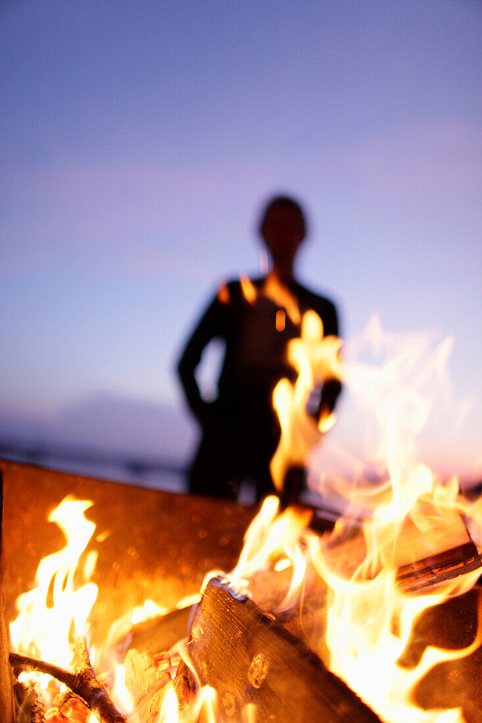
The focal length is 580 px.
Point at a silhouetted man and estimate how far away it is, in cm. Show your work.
Position in the image: (252, 363)
Edges: (219, 495), (290, 198)
Size in pixels = √((290 - 219)² + (495 - 198)²) = 305 px
True size ≈ 103.0 cm
Depth = focal length × true size / size in pixels = 580 × 103.0 / 305 = 195.9 cm
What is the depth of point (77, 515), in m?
1.573
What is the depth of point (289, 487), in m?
1.852
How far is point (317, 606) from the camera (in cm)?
130.3
